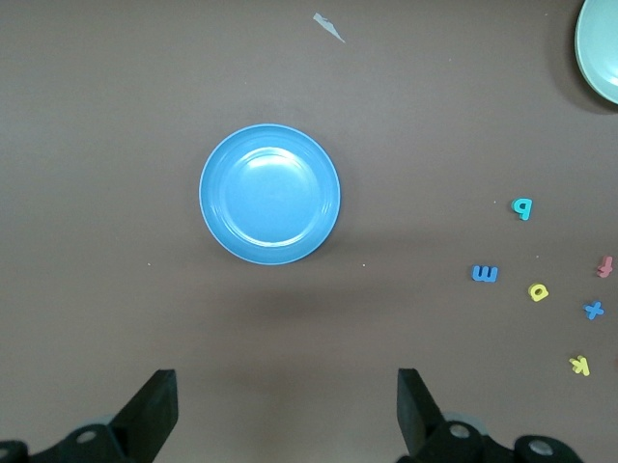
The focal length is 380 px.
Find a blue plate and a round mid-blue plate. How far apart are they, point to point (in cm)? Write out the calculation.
Blue plate: pixel (597, 23), depth: about 49.5 cm
Round mid-blue plate: pixel (268, 183), depth: about 53.9 cm
Gap in the image plane: about 48.6 cm
Depth gap = 53.9 - 49.5 = 4.4 cm
Distance = sqrt(gap in the image plane^2 + depth gap^2) = sqrt(48.6^2 + 4.4^2) = 48.8 cm
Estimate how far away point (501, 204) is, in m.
0.549
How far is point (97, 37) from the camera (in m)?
0.507
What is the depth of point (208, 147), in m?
0.534
